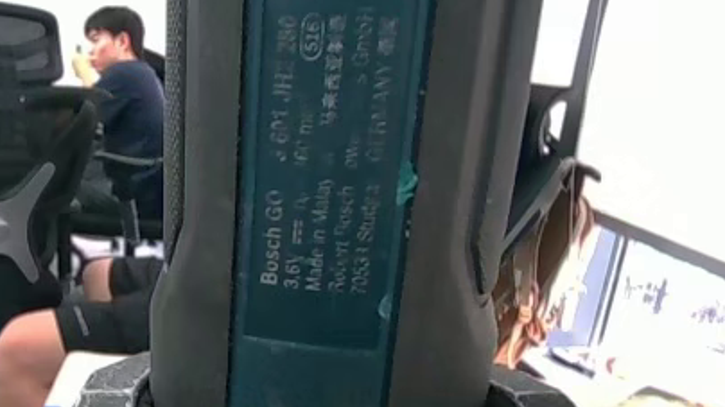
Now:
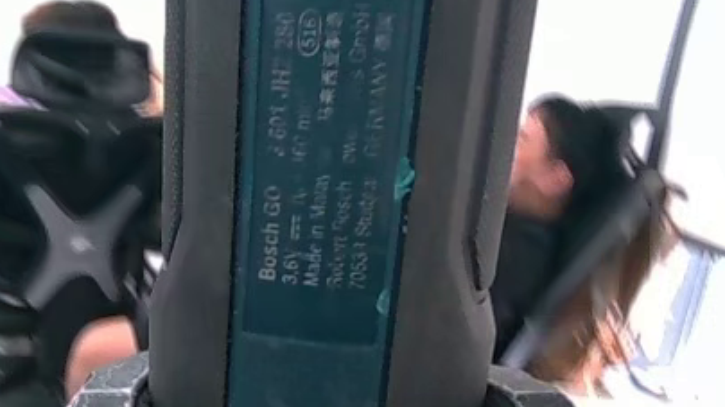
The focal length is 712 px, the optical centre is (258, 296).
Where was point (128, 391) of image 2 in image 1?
on the gripper
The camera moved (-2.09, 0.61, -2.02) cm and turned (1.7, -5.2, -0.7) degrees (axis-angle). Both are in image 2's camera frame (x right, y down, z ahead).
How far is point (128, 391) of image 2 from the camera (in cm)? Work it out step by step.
In image 1: it moves with the camera, so can't triangulate
Estimated depth ~ 7.9 cm
